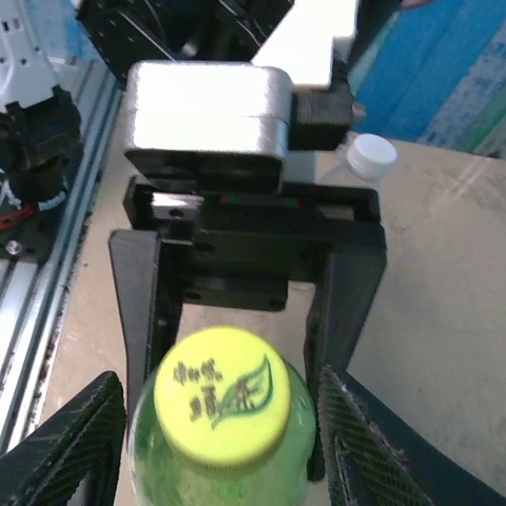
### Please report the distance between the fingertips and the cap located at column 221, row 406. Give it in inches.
0.5

